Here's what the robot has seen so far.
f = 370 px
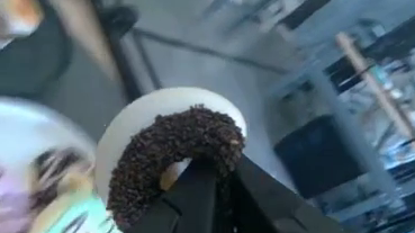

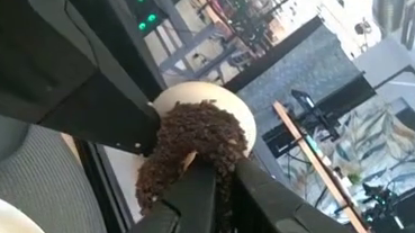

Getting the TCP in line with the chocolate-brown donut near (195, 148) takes 0.6 cm to the left and 0.8 cm up.
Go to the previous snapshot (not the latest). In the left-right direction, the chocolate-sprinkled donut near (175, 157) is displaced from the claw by 1.2 cm to the left.
